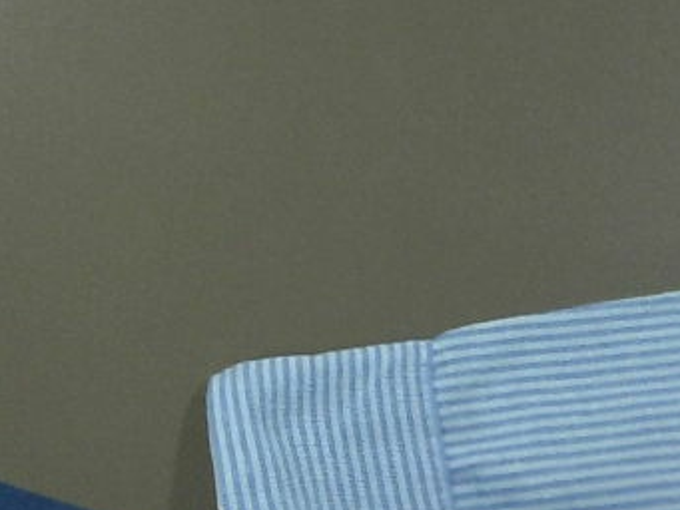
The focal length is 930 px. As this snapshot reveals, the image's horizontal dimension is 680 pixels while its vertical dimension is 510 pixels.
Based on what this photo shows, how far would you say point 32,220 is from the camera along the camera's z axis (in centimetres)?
18.9

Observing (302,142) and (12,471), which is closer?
(12,471)

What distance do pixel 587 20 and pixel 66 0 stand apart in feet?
0.39

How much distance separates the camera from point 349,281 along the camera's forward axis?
0.19m

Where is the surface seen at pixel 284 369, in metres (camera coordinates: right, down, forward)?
(-0.011, 0.022, 0.180)

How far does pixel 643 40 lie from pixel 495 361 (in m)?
0.08

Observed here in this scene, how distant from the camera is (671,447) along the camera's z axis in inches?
7.26

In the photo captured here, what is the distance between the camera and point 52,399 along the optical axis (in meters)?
0.18

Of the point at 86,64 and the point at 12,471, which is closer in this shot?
the point at 12,471

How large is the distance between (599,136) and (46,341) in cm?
12.5

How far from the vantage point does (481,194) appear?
200mm

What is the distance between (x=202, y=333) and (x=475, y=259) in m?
0.06

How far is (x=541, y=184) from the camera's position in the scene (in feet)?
0.66

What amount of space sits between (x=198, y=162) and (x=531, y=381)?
0.267 feet

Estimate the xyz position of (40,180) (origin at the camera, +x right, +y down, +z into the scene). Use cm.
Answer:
(-6.3, -1.6, 19.2)

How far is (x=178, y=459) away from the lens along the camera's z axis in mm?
178

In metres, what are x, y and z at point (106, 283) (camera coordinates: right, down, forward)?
(-0.048, 0.006, 0.187)

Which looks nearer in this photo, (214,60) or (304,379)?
(304,379)

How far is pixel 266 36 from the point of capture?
207 millimetres

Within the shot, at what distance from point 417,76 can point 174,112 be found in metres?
0.05

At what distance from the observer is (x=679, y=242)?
0.20 meters
